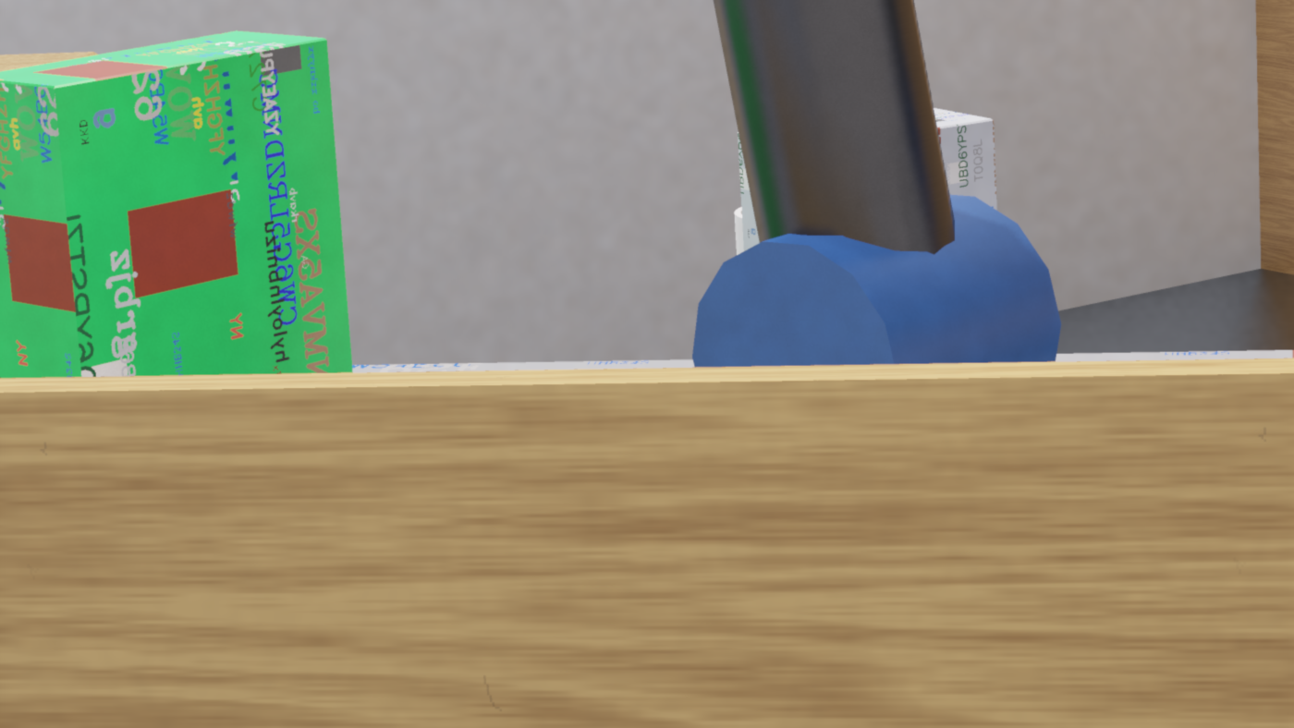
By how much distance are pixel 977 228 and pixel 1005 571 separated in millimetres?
397

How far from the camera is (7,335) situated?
1.52 meters

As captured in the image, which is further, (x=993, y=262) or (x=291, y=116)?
(x=291, y=116)

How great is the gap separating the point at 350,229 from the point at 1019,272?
3.50 meters

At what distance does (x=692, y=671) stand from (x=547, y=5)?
3966 millimetres

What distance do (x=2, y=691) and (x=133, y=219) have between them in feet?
1.23

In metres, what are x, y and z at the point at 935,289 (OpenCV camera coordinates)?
(0.116, -0.030, 1.431)

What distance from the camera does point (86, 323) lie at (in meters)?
1.49

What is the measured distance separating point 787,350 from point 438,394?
1.124 ft

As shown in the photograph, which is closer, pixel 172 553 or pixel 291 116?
pixel 172 553

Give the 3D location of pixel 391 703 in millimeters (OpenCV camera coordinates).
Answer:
(-82, 109, 1143)

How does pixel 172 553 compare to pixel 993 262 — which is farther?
pixel 993 262

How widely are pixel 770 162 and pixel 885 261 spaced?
6.4 centimetres

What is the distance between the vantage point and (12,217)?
1.50 meters

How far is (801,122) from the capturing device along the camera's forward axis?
143.1cm

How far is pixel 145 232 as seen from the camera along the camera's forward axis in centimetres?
150.8

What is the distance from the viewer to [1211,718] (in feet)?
3.59

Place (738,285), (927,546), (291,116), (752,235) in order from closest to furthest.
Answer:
(927,546), (738,285), (291,116), (752,235)

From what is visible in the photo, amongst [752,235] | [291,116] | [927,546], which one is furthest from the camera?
[752,235]

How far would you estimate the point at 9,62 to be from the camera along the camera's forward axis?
10.909ft

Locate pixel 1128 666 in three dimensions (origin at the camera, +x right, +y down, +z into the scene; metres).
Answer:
(0.148, 0.093, 1.096)

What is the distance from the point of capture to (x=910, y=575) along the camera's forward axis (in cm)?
110.2

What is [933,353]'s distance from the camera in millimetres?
1420
